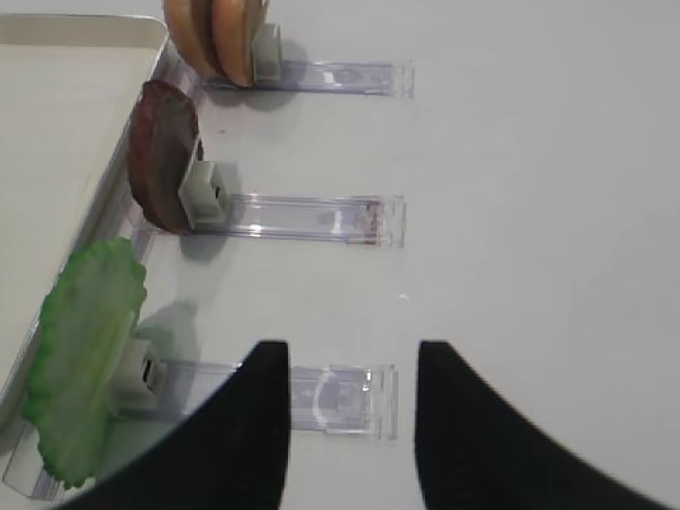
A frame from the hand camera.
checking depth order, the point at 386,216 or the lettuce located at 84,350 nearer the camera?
The lettuce located at 84,350.
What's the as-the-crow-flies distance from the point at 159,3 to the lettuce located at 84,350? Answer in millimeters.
Approximately 371 millimeters.
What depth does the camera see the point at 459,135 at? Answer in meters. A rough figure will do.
Approximately 0.43 meters.
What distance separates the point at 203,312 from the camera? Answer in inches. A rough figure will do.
Approximately 13 inches.
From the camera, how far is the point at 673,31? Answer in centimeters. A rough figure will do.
Approximately 50 centimeters.
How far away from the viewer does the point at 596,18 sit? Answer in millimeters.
Approximately 509 millimeters.
